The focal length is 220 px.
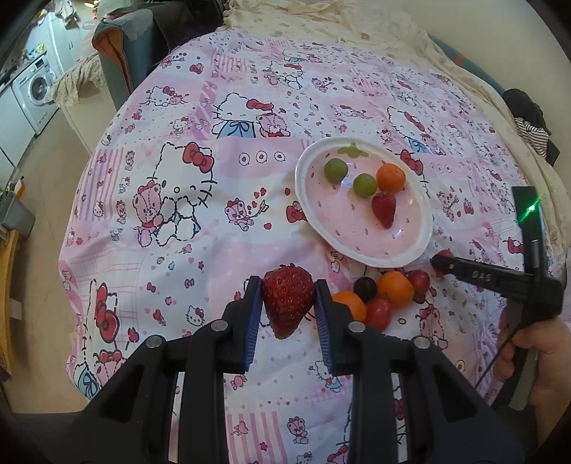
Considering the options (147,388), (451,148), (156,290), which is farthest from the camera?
(451,148)

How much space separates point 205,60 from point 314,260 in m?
0.43

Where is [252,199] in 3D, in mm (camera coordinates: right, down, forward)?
(-39, -34, 250)

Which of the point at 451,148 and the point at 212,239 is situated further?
the point at 451,148

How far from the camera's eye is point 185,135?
9.51 inches

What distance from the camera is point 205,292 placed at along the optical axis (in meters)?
0.18

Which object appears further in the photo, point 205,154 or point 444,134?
point 444,134

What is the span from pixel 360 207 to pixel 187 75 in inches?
14.53

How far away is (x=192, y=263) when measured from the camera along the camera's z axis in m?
0.18

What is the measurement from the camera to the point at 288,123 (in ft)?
0.98

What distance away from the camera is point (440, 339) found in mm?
185

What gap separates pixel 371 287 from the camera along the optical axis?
20.5cm

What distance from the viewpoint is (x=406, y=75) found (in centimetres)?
53.9

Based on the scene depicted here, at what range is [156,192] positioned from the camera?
0.701ft

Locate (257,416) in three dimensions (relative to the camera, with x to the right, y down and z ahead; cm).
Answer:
(-2.4, 15.4, 13.0)

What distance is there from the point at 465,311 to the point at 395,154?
10.34 inches

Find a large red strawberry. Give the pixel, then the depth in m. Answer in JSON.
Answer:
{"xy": [287, 299], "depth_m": 0.103}

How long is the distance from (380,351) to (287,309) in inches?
2.01
